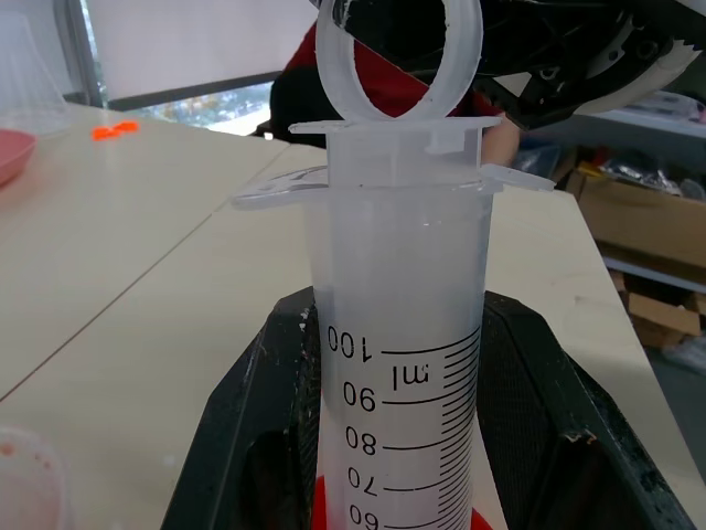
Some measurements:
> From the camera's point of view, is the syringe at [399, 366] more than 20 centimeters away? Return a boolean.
False
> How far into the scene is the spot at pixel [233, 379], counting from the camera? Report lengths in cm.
6.8 centimeters.
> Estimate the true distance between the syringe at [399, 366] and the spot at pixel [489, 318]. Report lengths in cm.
2.1 centimeters.
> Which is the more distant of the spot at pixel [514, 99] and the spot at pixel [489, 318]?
The spot at pixel [514, 99].
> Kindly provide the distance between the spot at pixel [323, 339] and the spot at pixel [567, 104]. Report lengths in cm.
11.6 centimeters.
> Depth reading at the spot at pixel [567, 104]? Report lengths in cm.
14.1 centimeters.
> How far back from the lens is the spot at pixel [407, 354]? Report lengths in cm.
7.7 centimeters.
